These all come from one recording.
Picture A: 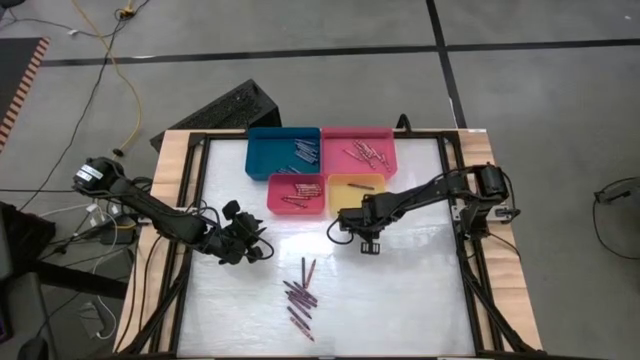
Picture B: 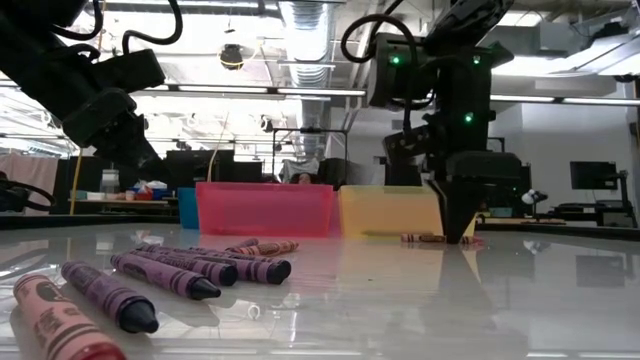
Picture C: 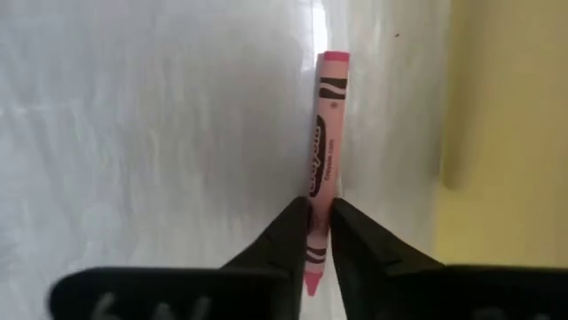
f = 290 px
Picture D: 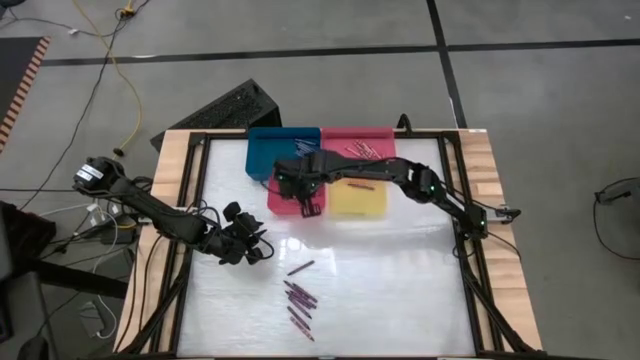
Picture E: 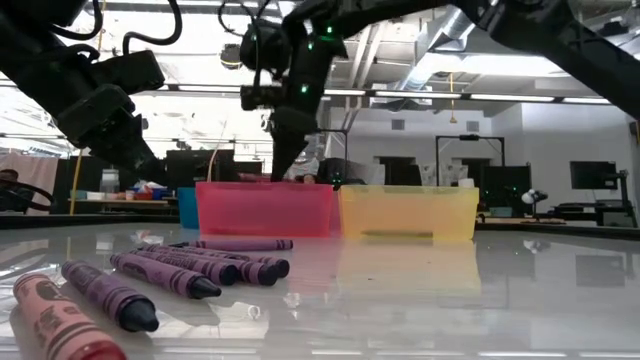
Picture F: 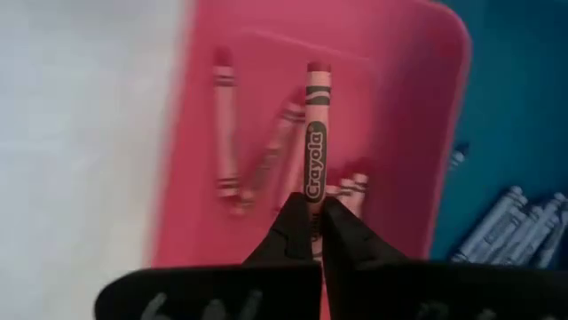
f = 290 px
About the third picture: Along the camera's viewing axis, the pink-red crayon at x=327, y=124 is 4 in out.
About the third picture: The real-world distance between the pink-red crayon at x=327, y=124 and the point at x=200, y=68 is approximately 2 in.
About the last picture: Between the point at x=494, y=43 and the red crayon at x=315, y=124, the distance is 11 in.
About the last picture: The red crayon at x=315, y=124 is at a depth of 4 in.
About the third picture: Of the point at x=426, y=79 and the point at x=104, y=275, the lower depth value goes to the point at x=104, y=275.
